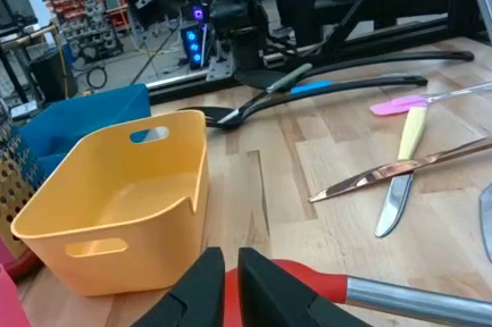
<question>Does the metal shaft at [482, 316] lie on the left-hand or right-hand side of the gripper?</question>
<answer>right</answer>
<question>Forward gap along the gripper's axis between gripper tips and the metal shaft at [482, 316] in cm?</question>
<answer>5.5 cm</answer>
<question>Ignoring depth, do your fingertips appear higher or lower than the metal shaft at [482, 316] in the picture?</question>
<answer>higher</answer>
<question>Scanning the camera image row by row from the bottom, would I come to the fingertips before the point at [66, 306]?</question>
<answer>no</answer>
